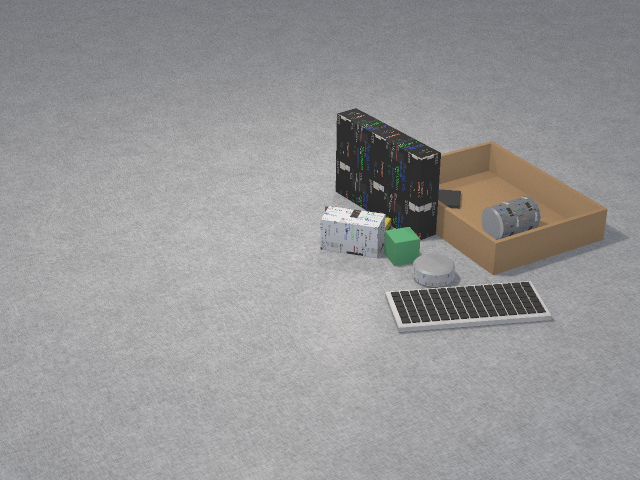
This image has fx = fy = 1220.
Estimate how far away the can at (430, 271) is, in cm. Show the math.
Actual size ≈ 8.2 cm
Endpoints: (413, 271), (454, 271)
Apparent size = 454 − 413 = 41 px
Distance = focal length × actual size / apparent size = 1220 × 8.2 / 41 = 244.0 cm
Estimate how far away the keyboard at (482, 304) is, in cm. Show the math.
Actual size ≈ 29.9 cm
Endpoints: (391, 312), (542, 300)
Apparent size = √((542 − 391)² + (312 − 300)²) = 151 px
Distance = focal length × actual size / apparent size = 1220 × 29.9 / 151 = 241.6 cm
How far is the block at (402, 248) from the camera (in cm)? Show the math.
Actual size ≈ 7.6 cm
Endpoints: (402, 228), (402, 264)
Apparent size = 264 − 228 = 36 px
Distance = focal length × actual size / apparent size = 1220 × 7.6 / 36 = 257.6 cm
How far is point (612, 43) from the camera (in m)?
3.71
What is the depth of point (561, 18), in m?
3.91
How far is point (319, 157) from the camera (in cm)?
298.9
